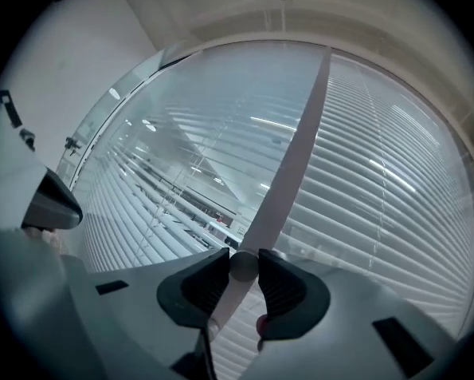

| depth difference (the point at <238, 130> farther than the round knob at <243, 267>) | 10 cm. |
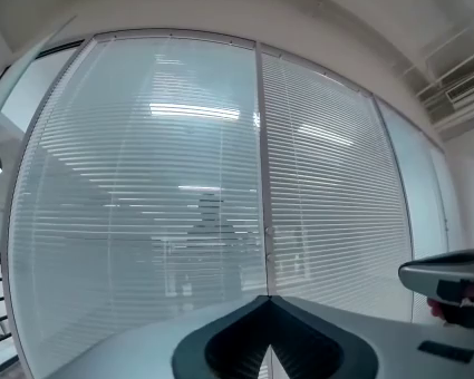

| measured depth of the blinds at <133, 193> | 55 cm. |
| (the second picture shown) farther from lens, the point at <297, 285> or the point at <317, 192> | The point at <317, 192>. |
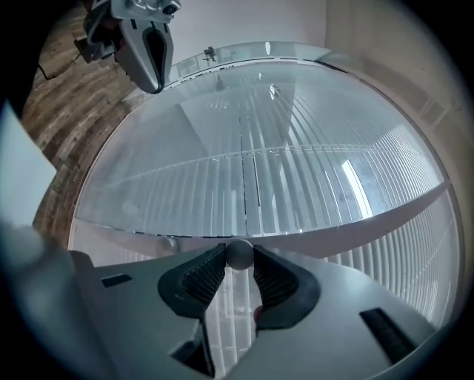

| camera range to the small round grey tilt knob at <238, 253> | 10 cm. |
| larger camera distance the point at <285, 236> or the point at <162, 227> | The point at <162, 227>. |
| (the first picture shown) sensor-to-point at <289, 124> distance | 19 cm. |
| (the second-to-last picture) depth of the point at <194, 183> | 60 cm. |
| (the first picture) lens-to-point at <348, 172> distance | 13 cm. |
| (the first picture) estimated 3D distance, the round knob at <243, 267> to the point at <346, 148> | 21 cm. |
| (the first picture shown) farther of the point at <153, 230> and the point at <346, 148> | The point at <153, 230>. |
